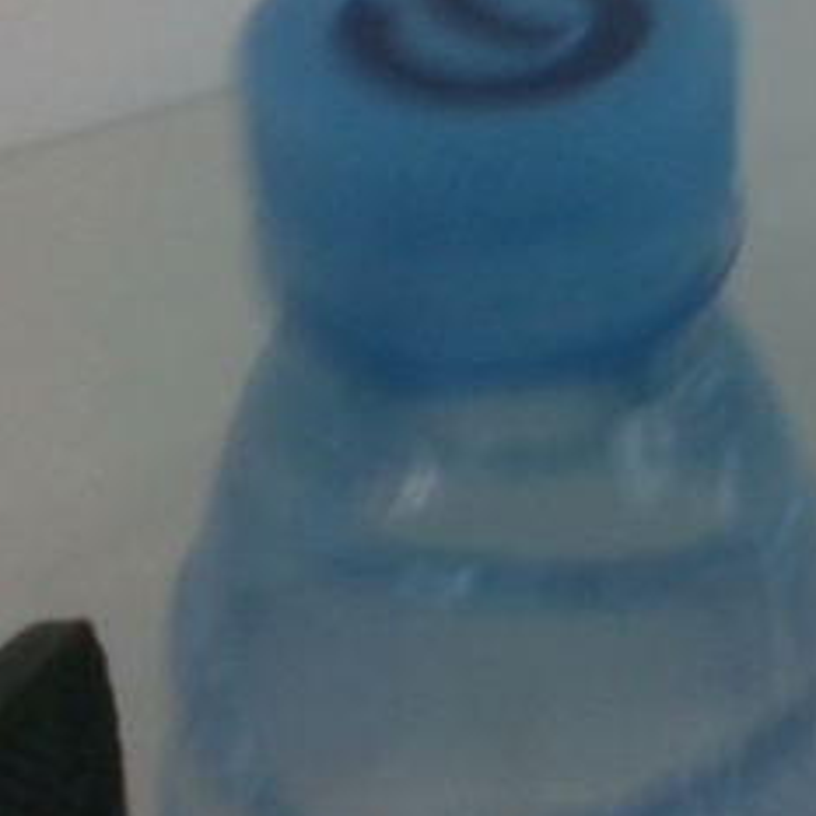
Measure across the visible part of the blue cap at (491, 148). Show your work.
Physical size ≈ 12.1 cm
Endpoints: (253, 159), (732, 138)
Size in pixels = √((732 − 253)² + (159 − 138)²) = 479 px
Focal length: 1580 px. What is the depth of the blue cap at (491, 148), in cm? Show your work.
Depth = focal length × physical size / size in pixels = 1580 × 12.1 / 479 = 39.9 cm
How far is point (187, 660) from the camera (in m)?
0.274
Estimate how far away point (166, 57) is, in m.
0.426
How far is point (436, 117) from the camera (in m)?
0.411
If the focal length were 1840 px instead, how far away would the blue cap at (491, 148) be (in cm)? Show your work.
Depth = focal length × physical size / size in pixels = 1840 × 12.1 / 479 = 46.5 cm
